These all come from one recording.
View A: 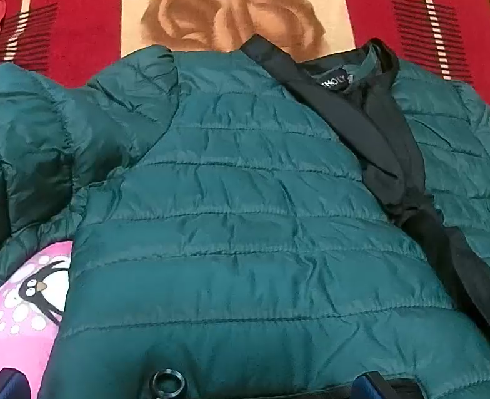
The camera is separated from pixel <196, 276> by 17.8 cm.
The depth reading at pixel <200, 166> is 26.8 cm.
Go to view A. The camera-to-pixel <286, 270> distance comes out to 18.7 cm.
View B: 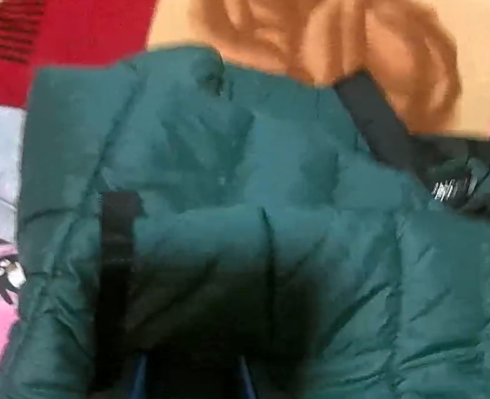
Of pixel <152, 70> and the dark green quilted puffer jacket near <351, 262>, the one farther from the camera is pixel <152, 70>.
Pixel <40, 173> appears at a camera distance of 14.2 cm.
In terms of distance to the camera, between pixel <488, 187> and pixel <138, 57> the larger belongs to pixel <488, 187>.
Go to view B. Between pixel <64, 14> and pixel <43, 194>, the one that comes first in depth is pixel <43, 194>.
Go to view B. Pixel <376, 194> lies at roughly 17.2 cm from the camera.
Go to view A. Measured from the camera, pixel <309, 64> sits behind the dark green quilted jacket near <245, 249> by 20.2 cm.
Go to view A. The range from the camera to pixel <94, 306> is 15.7 cm.
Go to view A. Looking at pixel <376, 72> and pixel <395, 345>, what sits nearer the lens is pixel <395, 345>.
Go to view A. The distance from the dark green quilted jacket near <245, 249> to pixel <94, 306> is 8.3 cm.
